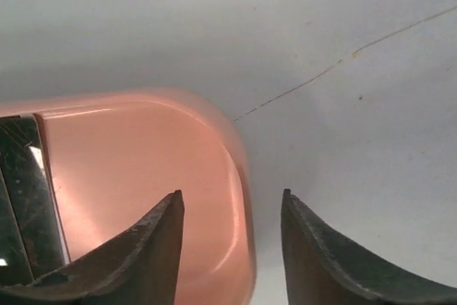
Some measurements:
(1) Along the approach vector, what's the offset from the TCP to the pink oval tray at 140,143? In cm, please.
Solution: Estimated 3.4 centimetres.
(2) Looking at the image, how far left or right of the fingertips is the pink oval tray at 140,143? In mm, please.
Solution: 40 millimetres to the left, more or less.
